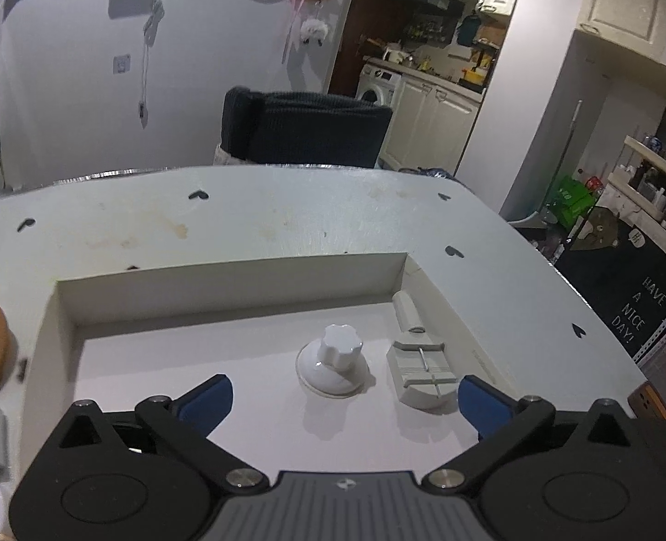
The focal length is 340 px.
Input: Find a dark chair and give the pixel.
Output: 305,128
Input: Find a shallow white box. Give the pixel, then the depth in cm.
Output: 227,280, 26 cm
